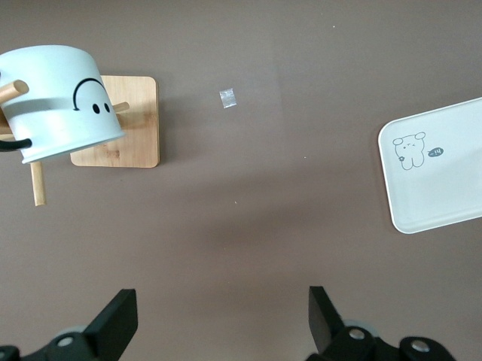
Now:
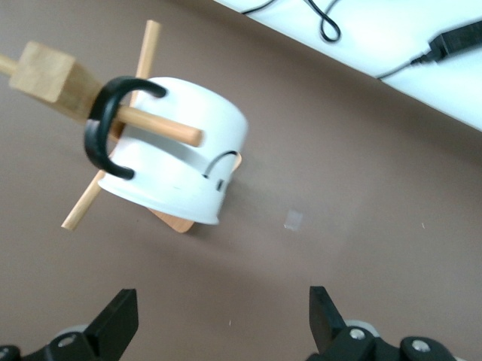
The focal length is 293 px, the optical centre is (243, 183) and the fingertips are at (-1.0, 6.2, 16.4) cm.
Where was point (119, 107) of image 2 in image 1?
out of view
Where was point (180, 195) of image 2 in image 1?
[70, 132]
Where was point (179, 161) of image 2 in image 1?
[49, 111]
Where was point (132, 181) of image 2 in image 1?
[35, 145]
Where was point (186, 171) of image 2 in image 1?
[59, 114]
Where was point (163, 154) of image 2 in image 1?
[35, 114]
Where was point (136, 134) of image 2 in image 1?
[11, 113]
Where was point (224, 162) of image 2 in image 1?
[83, 91]
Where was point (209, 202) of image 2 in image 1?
[99, 124]
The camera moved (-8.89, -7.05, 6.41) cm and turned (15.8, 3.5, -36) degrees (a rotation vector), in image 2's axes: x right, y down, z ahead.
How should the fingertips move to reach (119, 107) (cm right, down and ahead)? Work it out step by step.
In image 1: out of view, so can't triangulate
Depth by eye ~ 16.1 cm
Right of the camera ~ -6.9 cm
Down from the camera ~ -4.3 cm
Offset = (right, down, depth) - fingertips = (-6.9, -4.3, 16.1) - (-1.0, 6.2, 16.4) = (-5.9, -10.5, -0.3) cm
Between the fingers? no
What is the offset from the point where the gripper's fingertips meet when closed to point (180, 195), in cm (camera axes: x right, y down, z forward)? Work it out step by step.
In image 1: (70, 132)
Lens distortion: small
Corrected for the turn = (70, 132) rotated by (-15.8, -3.5, 36) degrees = (95, 113)
Disparity in x = 95 - 180 = -85 px
Pixels from centre = 95 - 243 = -148 px
Depth = (focal length * move right - pixels from centre * move ahead) / disparity = (293 * (-8.89) - (-148) * 6.41) / (-85) = (-2604.77 - (-948.68)) / (-85) = -1656.09 / (-85) = 19.5 cm
Right of the camera = (x - centre x) * depth / focal length = (180 - 243) * 19.5 / 293 = -4.2 cm
Down from the camera = (y - centre y) * depth / focal length = (195 - 183) * 19.5 / 293 = 0.8 cm
Offset = (right, down, depth) - fingertips = (-4.2, 0.8, 19.5) - (-1.0, 6.2, 16.4) = (-3.2, -5.4, 3.1) cm
Between the fingers? no
